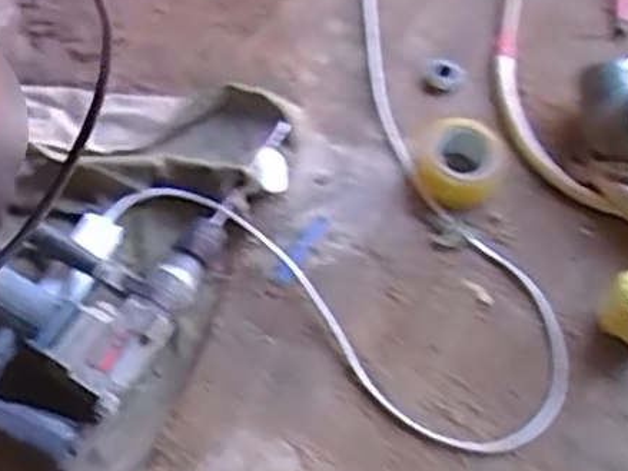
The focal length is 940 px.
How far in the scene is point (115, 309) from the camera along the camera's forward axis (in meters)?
1.116

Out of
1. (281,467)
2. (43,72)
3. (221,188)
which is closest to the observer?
(281,467)

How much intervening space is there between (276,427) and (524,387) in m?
0.310

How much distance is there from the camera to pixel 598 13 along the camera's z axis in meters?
1.470

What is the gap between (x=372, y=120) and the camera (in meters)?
1.362

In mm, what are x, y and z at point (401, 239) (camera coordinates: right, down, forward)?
(117, 6, 1261)

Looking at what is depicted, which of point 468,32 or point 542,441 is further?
point 468,32

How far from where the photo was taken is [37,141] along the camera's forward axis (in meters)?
1.290

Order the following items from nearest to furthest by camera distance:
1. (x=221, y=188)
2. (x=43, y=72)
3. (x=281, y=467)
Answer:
1. (x=281, y=467)
2. (x=221, y=188)
3. (x=43, y=72)

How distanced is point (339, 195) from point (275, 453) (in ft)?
1.216

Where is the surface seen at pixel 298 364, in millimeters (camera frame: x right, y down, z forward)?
(-19, 159, 1160)

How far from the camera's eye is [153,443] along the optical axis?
3.604ft

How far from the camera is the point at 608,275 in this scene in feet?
4.033

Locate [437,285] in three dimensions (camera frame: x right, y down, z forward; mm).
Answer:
(160, 65, 1219)

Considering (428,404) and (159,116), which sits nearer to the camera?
(428,404)

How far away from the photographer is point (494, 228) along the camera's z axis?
4.139ft

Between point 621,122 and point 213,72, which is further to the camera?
point 213,72

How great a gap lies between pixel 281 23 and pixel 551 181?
477 mm

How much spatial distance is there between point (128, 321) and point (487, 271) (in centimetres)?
46.7

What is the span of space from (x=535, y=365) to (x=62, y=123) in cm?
71.9

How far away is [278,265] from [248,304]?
0.067 meters

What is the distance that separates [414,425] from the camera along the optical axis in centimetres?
112.8

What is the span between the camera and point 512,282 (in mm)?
1232
